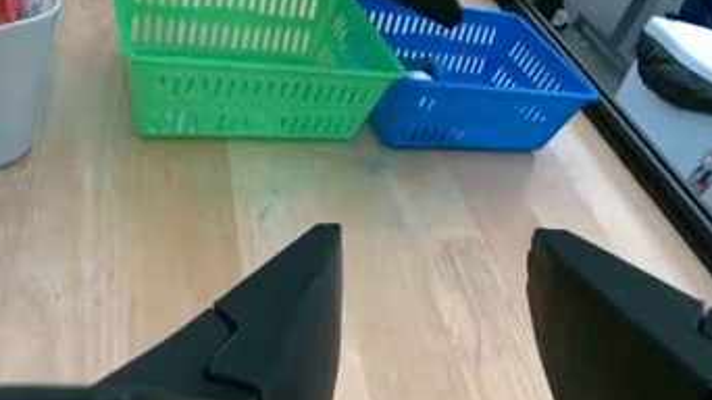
gripper tip distance to the green basket at pixel x=288, y=46: 360 millimeters
the blue basket at pixel x=504, y=92 along-axis distance ahead of gripper: 300 millimeters
the blue basket at pixel x=504, y=92 side-to-side offset from the gripper axis: Right 72 millimeters
